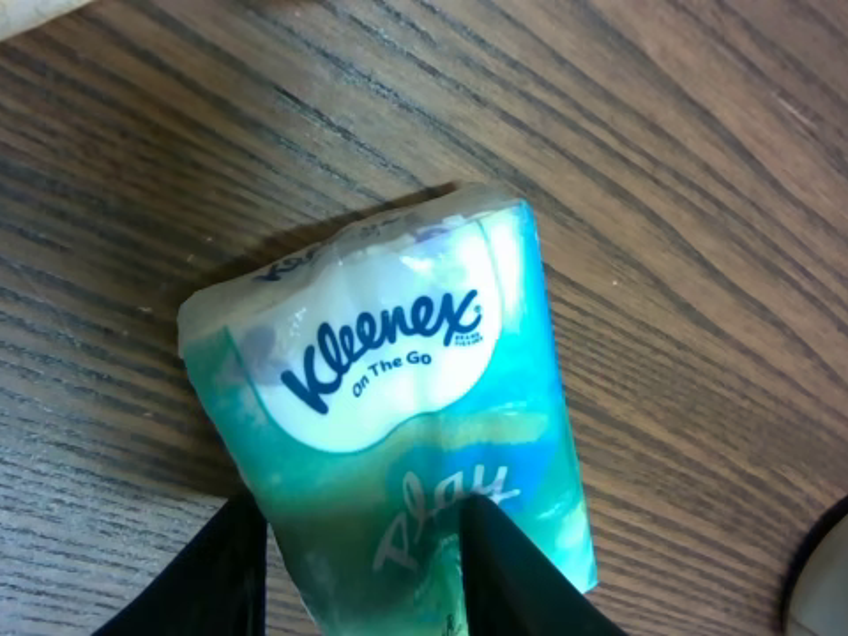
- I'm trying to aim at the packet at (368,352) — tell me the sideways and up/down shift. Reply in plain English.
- Translate 0.1 inches to the left and 1.3 inches up.
